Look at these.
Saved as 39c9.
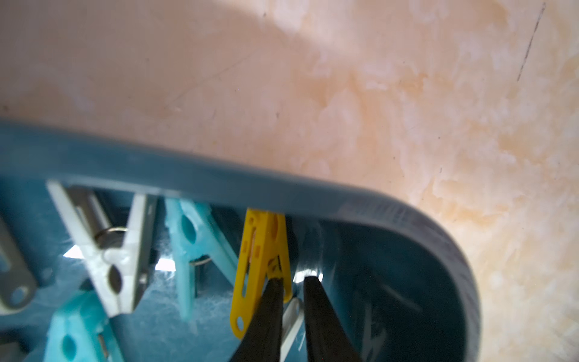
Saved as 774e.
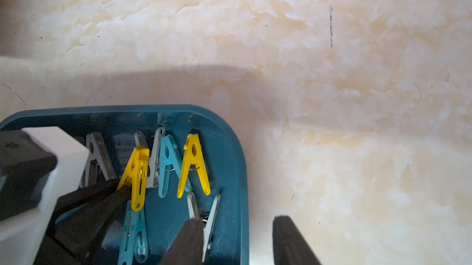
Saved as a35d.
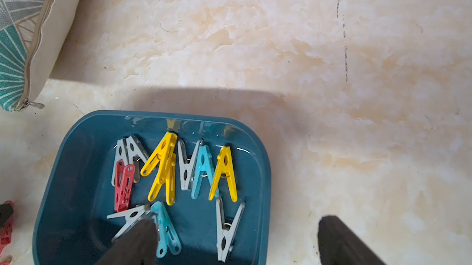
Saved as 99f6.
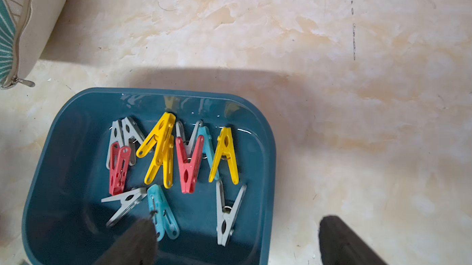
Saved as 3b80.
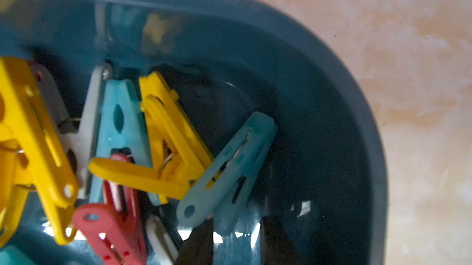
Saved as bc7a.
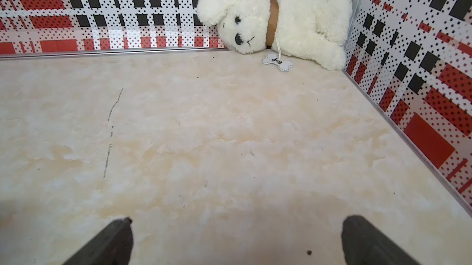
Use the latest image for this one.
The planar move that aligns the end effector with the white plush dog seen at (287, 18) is 89 millimeters to the right and 40 millimeters up.
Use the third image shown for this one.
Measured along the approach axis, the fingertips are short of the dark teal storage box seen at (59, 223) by 108 millimeters.
